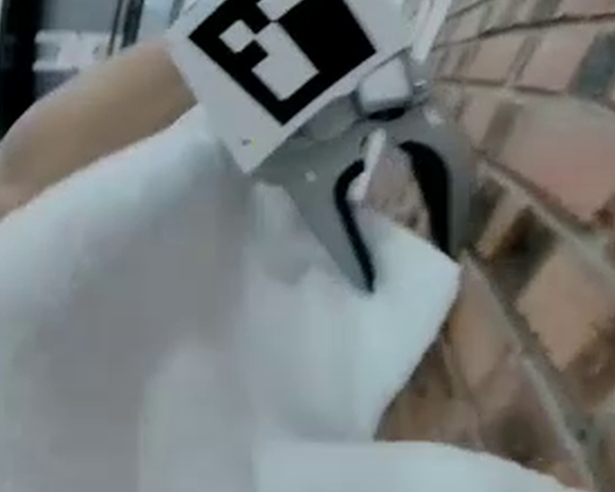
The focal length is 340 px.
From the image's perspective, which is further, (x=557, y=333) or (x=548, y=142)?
(x=548, y=142)

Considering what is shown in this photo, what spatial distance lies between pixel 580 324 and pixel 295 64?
15.8 cm

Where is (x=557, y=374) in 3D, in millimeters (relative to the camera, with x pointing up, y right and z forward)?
(-52, 107, 113)

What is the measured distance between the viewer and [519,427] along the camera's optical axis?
12.4 cm

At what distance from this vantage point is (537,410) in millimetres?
117

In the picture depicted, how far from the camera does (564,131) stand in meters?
0.162

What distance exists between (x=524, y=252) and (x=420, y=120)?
92 millimetres

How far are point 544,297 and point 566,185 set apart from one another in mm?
63

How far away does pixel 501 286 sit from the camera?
0.177 metres

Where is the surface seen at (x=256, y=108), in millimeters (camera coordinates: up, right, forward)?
(54, -21, 143)

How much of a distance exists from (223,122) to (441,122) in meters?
0.107

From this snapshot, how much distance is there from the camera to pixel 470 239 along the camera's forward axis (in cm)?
23.1

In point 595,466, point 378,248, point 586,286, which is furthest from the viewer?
point 378,248

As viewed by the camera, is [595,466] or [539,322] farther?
[539,322]

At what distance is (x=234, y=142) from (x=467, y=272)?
16.7 centimetres

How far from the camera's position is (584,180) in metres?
0.135

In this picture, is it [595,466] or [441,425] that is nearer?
[595,466]

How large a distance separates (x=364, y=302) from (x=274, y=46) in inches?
6.19

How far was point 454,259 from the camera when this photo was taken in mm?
217

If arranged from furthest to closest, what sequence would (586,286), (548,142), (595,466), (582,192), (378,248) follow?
(378,248) → (548,142) → (582,192) → (586,286) → (595,466)

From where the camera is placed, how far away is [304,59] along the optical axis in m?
0.135

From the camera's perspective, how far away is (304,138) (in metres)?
0.173

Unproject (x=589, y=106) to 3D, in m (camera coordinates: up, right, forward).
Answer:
(0.088, 0.142, 0.146)
